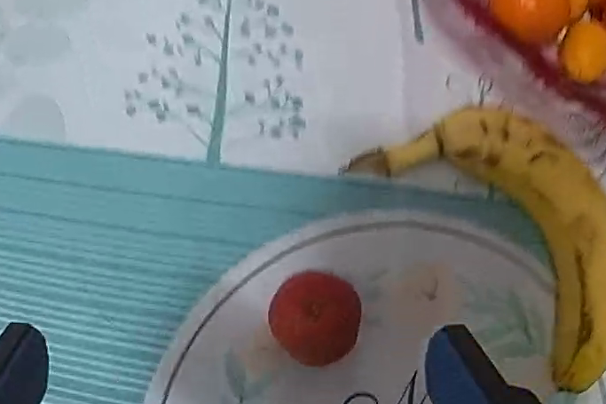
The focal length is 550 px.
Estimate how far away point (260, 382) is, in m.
0.196
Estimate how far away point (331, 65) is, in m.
0.261
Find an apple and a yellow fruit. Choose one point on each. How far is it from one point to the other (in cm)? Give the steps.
Apple: at (314, 312), depth ≈ 18.2 cm
Yellow fruit: at (586, 51), depth ≈ 23.7 cm
Gap in the image plane ≈ 19.6 cm
Depth gap = 23.7 − 18.2 = 5.5 cm
Total distance = √(gap in the image plane² + depth gap²) = √(19.6² + 5.5²) = 20.4 cm
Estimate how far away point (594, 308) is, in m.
0.179
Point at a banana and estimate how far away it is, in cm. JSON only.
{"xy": [497, 148], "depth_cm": 21.3}
